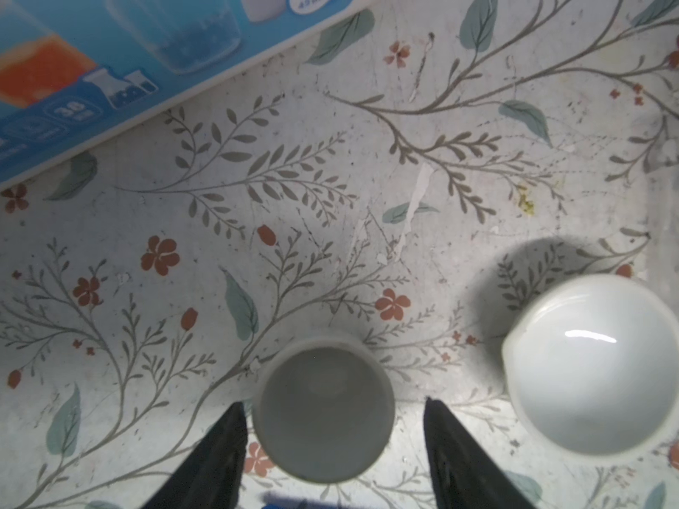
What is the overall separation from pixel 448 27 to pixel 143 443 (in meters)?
0.219

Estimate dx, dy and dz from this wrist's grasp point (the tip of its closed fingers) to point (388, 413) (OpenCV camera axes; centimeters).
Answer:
(1.8, -0.3, -0.3)

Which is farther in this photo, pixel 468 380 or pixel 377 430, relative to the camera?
pixel 468 380

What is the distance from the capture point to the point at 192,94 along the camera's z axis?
11.4 cm

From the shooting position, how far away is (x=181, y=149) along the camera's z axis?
124 mm

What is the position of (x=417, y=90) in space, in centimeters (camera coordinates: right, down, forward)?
(3.4, -6.7, 12.5)

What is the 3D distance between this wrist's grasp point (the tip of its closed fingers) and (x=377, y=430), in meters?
0.015

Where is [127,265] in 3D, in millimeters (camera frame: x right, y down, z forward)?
(-94, 5, 125)

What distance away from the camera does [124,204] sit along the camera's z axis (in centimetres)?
12.5

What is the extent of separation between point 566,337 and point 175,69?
17.5 centimetres

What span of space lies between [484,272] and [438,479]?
7.7 centimetres

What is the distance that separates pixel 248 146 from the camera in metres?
0.125

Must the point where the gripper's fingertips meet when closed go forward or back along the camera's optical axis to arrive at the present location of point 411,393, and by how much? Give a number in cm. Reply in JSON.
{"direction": "forward", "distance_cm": 3.4}

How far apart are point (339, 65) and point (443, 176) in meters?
0.064

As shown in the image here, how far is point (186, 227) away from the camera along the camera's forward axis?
0.125m

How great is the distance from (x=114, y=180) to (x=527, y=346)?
18.4cm

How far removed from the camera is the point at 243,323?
12.7 cm

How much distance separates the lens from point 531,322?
108 mm

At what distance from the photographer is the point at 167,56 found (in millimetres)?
92

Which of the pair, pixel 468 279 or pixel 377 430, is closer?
pixel 377 430

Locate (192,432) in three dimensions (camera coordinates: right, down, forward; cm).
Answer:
(-6.6, 7.5, 12.8)

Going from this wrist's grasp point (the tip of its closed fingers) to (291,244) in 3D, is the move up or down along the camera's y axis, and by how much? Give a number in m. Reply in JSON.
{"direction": "up", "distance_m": 0.055}

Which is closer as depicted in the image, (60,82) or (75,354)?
(60,82)

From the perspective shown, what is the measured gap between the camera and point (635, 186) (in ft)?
0.417

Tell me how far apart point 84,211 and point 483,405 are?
0.195 m
